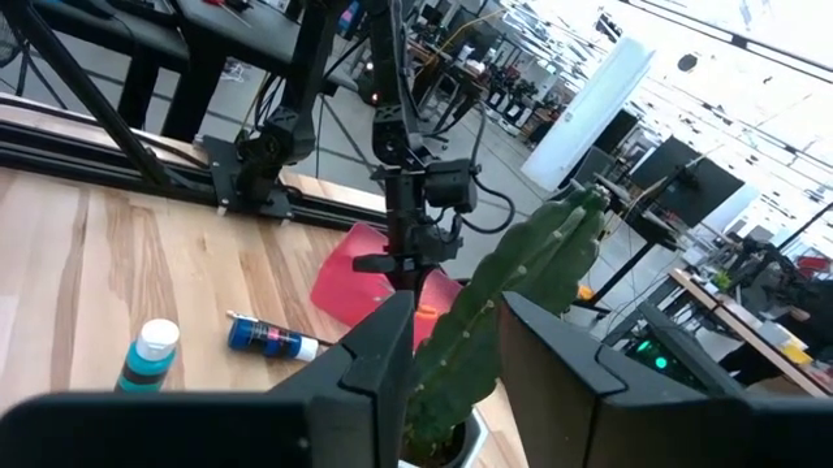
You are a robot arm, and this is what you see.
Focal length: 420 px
Is the paint bottle at column 151, row 352 beyond where the jaws end up after a 10 cm advance along their pointing direction? Format: JSON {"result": true}
What planar move lines the claw up with the paint bottle at column 151, row 352, no forward motion (centimeters)? Roughly is fine. Format: JSON Positive means left and down. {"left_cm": 22, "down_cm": 15}
